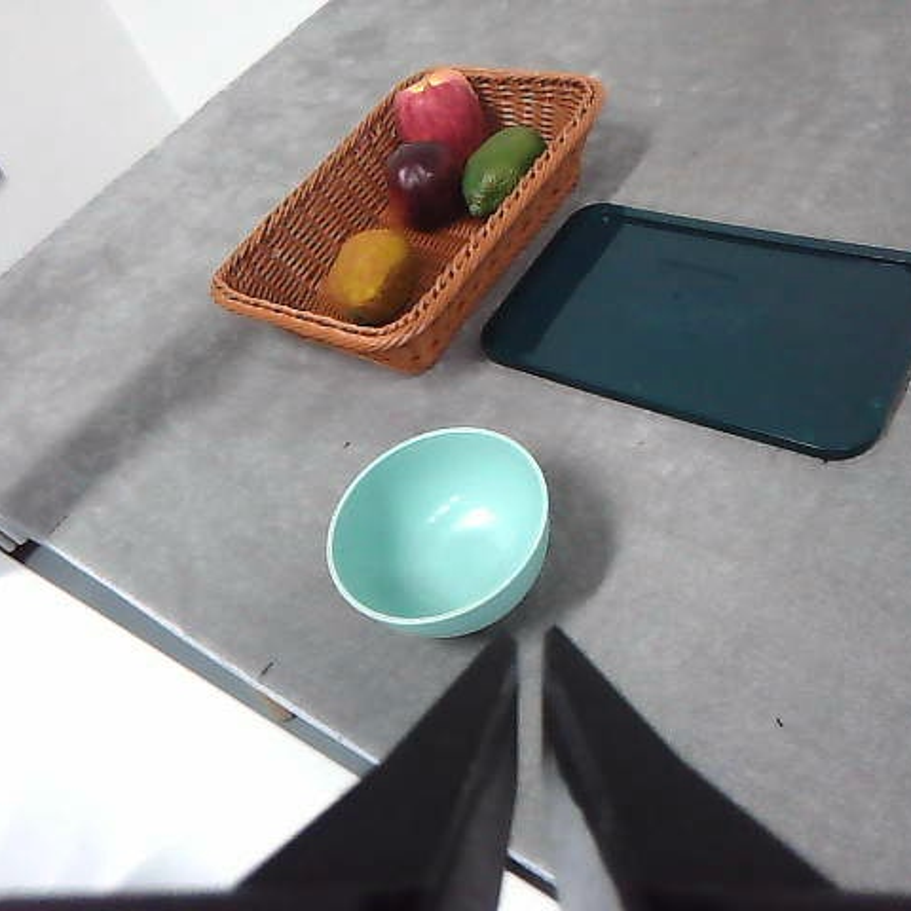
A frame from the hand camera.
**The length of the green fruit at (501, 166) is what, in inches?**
2.9 inches

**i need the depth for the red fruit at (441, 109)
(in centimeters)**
66.1 centimeters

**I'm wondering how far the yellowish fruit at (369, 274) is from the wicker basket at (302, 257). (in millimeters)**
99 millimeters

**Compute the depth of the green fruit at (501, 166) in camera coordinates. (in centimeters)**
61.7 centimeters

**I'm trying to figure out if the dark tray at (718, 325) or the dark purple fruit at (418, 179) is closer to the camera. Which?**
The dark tray

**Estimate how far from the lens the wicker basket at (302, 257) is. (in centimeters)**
65.8 centimeters

